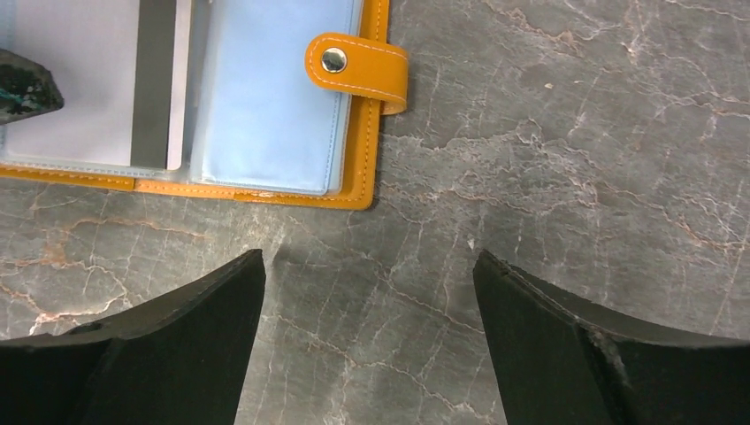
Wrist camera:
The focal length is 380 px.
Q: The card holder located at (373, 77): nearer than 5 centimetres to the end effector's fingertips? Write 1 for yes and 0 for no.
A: 0
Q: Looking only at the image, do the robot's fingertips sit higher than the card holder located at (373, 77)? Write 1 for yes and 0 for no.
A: 0
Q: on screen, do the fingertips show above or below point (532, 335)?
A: above
